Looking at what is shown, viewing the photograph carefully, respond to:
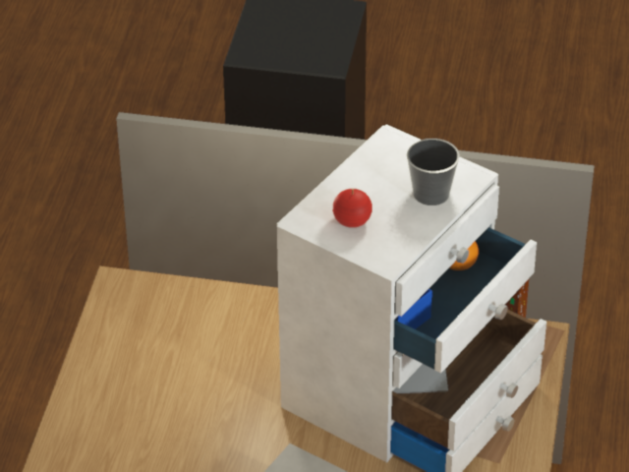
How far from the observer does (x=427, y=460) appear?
12.114 ft

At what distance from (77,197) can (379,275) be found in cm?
193.1

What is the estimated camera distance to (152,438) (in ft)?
12.418

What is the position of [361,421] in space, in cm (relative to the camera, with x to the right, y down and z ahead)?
(8.2, 32.4, 371.5)

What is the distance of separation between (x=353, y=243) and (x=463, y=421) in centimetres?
36.9

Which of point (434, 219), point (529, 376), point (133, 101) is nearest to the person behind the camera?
point (434, 219)

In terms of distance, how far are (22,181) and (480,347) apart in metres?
1.835

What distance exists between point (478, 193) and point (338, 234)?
25.9 cm

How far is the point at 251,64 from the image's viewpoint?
491.1 cm

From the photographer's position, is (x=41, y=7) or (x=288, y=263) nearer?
(x=288, y=263)

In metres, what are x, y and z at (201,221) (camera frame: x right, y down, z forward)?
(-0.228, -0.029, 4.305)

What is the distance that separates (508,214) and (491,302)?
1.898 feet

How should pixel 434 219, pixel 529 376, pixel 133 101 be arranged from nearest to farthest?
pixel 434 219, pixel 529 376, pixel 133 101

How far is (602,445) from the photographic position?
4.632 meters

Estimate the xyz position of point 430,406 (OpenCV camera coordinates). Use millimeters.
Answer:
(203, 297, 3704)

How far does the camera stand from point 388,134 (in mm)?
3720

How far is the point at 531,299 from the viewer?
428.4 centimetres

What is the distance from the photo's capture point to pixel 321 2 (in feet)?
16.697

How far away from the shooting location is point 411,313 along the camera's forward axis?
3.564 metres

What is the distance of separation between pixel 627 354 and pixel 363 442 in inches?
49.70

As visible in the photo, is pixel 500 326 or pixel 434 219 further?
pixel 500 326

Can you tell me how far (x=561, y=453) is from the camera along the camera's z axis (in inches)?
179.96
